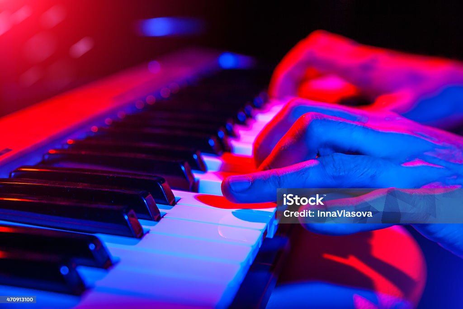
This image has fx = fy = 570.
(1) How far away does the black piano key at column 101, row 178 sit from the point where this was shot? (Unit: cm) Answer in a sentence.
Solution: From the viewpoint of this photo, the black piano key at column 101, row 178 is 29.2 cm away.
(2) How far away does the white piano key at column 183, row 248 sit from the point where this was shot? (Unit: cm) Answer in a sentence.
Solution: From the viewpoint of this photo, the white piano key at column 183, row 248 is 25.1 cm away.
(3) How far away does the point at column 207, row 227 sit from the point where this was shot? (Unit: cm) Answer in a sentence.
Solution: From the viewpoint of this photo, the point at column 207, row 227 is 26.7 cm away.
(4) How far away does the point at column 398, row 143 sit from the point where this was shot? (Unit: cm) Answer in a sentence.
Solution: From the viewpoint of this photo, the point at column 398, row 143 is 29.3 cm away.
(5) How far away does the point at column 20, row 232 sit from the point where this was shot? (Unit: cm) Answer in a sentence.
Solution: From the viewpoint of this photo, the point at column 20, row 232 is 24.4 cm away.
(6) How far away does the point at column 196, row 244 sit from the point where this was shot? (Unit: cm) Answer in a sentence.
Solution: From the viewpoint of this photo, the point at column 196, row 244 is 25.4 cm away.
